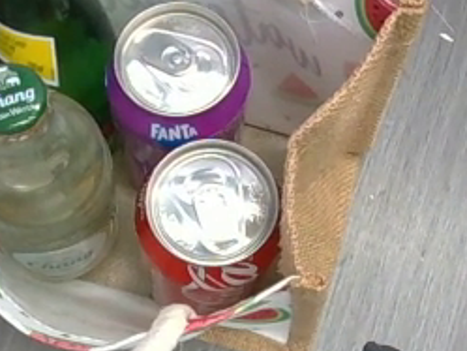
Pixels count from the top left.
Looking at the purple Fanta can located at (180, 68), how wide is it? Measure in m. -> 0.062 metres
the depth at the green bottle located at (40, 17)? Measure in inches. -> 12.0 inches
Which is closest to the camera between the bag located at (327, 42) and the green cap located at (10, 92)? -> the green cap
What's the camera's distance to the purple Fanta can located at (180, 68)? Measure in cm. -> 31.2 centimetres
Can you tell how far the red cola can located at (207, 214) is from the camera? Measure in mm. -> 295 millimetres
